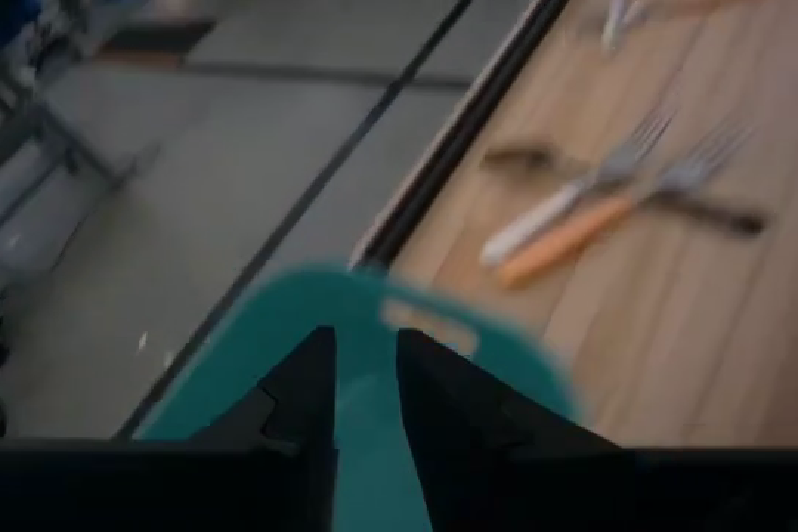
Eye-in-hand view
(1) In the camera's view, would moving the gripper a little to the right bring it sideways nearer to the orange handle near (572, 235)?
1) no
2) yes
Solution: 2
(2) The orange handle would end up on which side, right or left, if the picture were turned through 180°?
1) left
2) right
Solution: 1
